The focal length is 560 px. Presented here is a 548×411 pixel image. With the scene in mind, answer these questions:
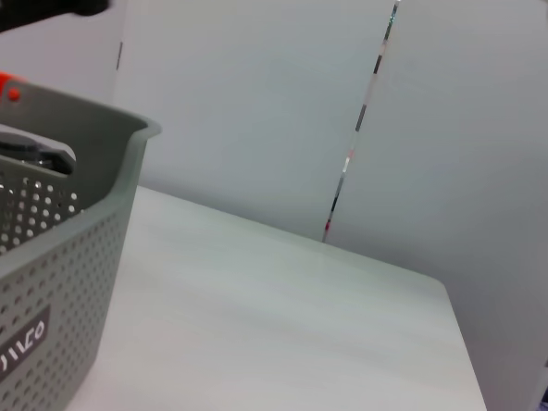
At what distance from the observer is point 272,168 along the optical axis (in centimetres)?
92.6

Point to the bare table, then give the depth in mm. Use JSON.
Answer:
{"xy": [281, 329], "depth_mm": 596}

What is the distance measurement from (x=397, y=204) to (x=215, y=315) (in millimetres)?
427

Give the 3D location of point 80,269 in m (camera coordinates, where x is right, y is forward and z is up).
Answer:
(-0.112, 0.328, -0.037)

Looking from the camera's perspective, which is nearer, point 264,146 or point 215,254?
point 215,254

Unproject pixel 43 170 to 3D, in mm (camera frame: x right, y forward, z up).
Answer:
(-182, 450, 27)

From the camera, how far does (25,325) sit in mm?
275

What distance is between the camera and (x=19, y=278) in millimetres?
254

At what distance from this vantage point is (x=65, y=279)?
1.006 feet

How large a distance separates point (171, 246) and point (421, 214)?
40.9 cm

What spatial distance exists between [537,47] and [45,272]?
0.77 m

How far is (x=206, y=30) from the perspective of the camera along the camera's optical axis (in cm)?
88.0

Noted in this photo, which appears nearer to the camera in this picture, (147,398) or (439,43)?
(147,398)

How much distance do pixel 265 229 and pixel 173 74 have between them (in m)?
0.29

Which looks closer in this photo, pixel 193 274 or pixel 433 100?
pixel 193 274

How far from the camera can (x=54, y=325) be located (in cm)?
31.1

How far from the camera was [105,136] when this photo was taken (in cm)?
43.0

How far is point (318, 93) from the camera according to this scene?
2.903 ft
